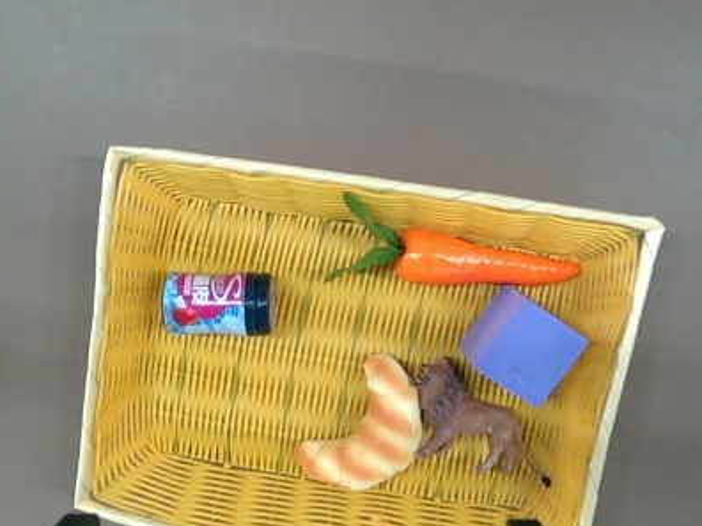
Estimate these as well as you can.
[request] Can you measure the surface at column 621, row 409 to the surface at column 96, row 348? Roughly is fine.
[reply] The actual distance between the surface at column 621, row 409 and the surface at column 96, row 348 is close to 412 millimetres.
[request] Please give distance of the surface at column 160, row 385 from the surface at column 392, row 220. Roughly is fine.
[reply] distance from the surface at column 160, row 385 to the surface at column 392, row 220 is roughly 232 millimetres
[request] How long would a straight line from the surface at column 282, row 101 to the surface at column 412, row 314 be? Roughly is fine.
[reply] The surface at column 282, row 101 and the surface at column 412, row 314 are 194 millimetres apart.
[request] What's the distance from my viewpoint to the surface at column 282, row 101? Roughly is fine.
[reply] In this image, the depth of the surface at column 282, row 101 is roughly 530 millimetres.
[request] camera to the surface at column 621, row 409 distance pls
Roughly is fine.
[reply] The depth of the surface at column 621, row 409 is 552 millimetres.
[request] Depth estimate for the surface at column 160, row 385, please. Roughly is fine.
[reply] The range from the camera to the surface at column 160, row 385 is 558 millimetres.
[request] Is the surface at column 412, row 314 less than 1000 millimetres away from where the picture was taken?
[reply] Yes
